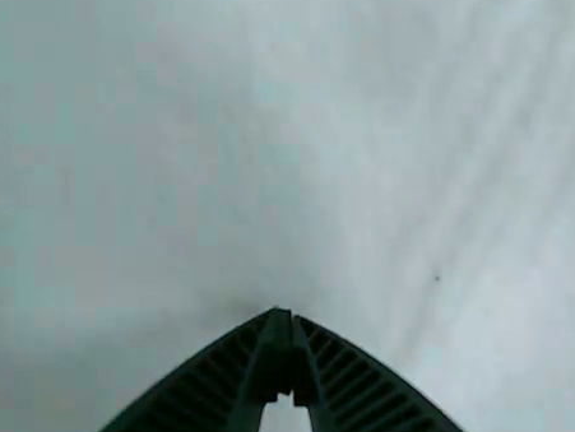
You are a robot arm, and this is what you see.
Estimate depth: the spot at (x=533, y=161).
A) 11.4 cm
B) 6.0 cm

A)

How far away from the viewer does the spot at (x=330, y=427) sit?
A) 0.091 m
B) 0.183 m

A)

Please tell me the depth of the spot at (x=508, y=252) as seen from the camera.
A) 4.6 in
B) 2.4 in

A)

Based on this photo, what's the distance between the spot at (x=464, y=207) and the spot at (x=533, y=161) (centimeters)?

1.6 cm

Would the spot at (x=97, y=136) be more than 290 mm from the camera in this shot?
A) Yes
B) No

B)

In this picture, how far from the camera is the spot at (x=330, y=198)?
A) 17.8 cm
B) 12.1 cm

B)

